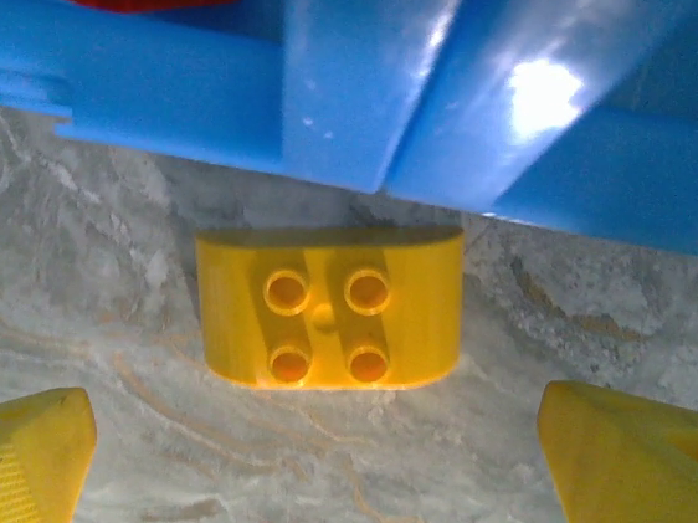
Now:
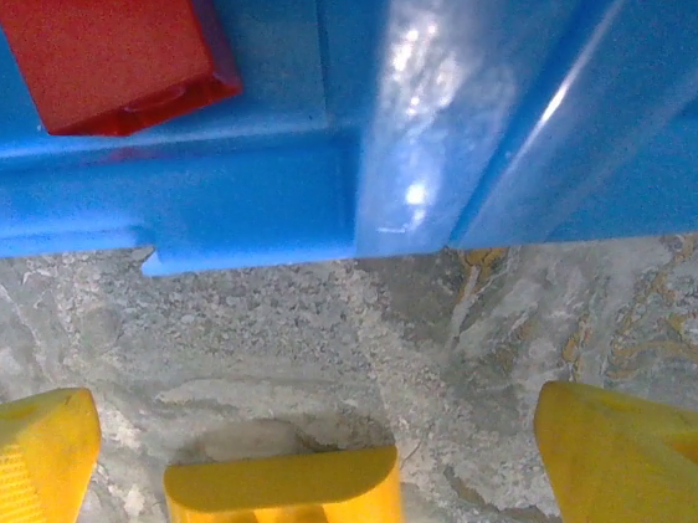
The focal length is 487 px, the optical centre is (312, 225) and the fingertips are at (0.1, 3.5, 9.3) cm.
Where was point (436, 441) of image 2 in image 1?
[507, 225]
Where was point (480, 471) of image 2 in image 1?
[551, 266]
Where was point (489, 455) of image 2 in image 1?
[565, 248]
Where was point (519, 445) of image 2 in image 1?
[601, 240]
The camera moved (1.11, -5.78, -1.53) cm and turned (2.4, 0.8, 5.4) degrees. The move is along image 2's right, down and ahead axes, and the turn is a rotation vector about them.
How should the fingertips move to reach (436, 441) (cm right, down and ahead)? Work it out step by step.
Same point in image 1: (507, 225)
Lens distortion: small
Without the rotation = (507, 225) rotated by (-2.4, -0.8, -5.4) degrees = (499, 227)
Shift in y = 227 − 441 = -214 px
Pixels from centre = 227 − 225 = 2 px
Depth = (focal length × move down − pixels from centre × move ahead) / shift = (487 × (-5.78) − 2 × (-1.53)) / (-214) = (-2814.86 − (-3.06)) / (-214) = -2811.8 / (-214) = 13.1 cm
Right of the camera = (x − centre x) × depth / focal length = (436 − 312) × 13.1 / 487 = 3.3 cm
Down from the camera = (y − centre y) × depth / focal length = (441 − 225) × 13.1 / 487 = 5.8 cm
From the fingertips = (right, down, depth) − fingertips = (3.3, 5.8, 13.1) − (0.1, 3.5, 9.3) = (3.2, 2.3, 3.8) cm
Would closing now pinch that exact spot? no
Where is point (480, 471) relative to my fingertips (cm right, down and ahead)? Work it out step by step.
Same point in image 1: (551, 266)
Lens distortion: small
Without the rotation = (551, 266) rotated by (-2.4, -0.8, -5.4) degrees = (547, 264)
Shift in y = 264 − 471 = -207 px
Pixels from centre = 264 − 225 = 39 px
Depth = (focal length × move down − pixels from centre × move ahead) / shift = (487 × (-5.78) − 39 × (-1.53)) / (-207) = (-2814.86 − (-59.67)) / (-207) = -2755.19 / (-207) = 13.3 cm
Right of the camera = (x − centre x) × depth / focal length = (480 − 312) × 13.3 / 487 = 4.6 cm
Down from the camera = (y − centre y) × depth / focal length = (471 − 225) × 13.3 / 487 = 6.7 cm
From the fingertips = (right, down, depth) − fingertips = (4.6, 6.7, 13.3) − (0.1, 3.5, 9.3) = (4.5, 3.2, 4.0) cm
Would closing now pinch that exact spot? no
